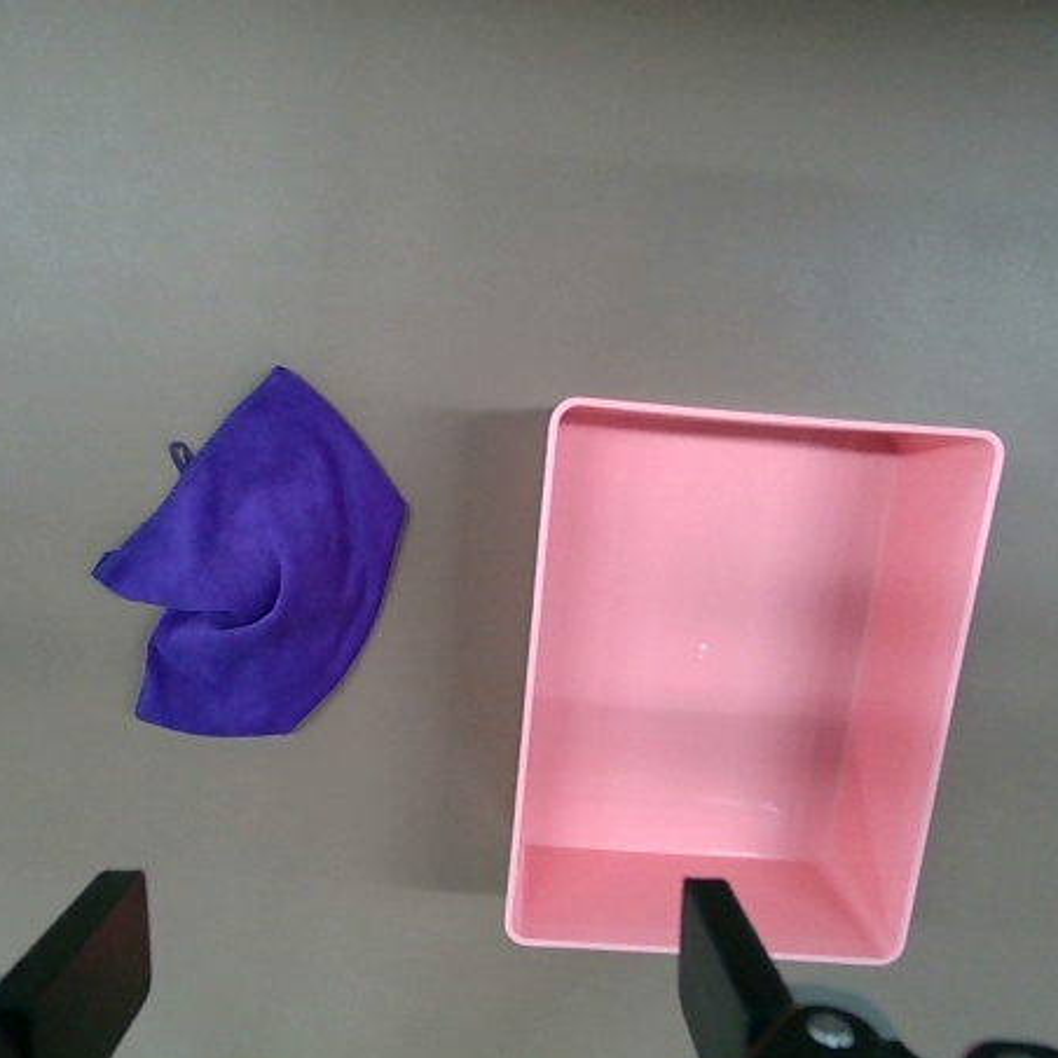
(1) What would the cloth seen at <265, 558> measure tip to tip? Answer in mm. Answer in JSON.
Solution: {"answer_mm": 238}
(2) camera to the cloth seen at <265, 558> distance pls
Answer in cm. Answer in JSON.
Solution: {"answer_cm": 56.3}
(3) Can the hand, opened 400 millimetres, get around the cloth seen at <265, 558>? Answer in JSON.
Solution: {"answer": true}
